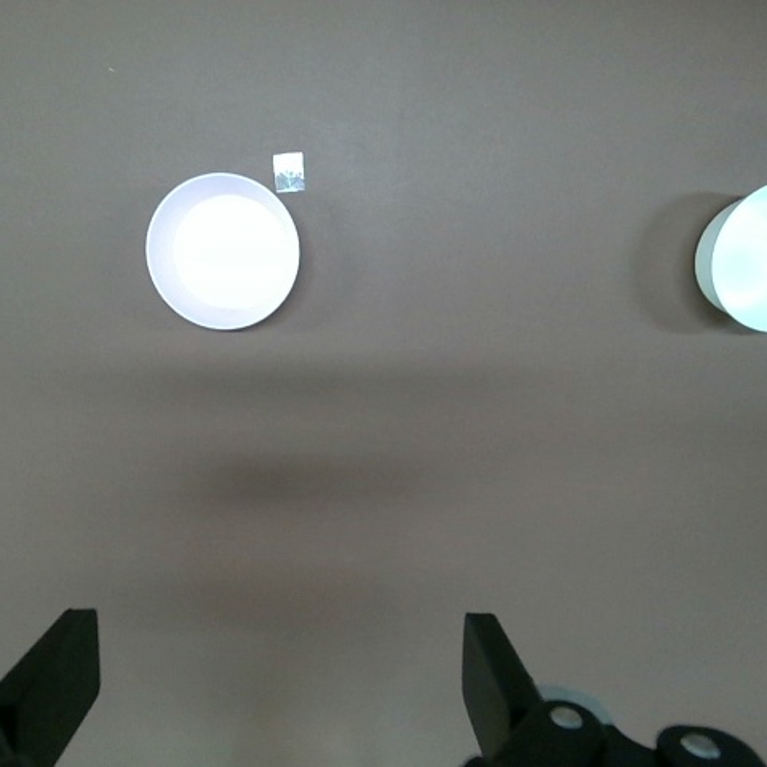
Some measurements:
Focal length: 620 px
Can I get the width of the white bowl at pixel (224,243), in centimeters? My estimate is 12.4 cm.
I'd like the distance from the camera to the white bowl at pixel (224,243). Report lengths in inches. Estimated at 20.5 in.
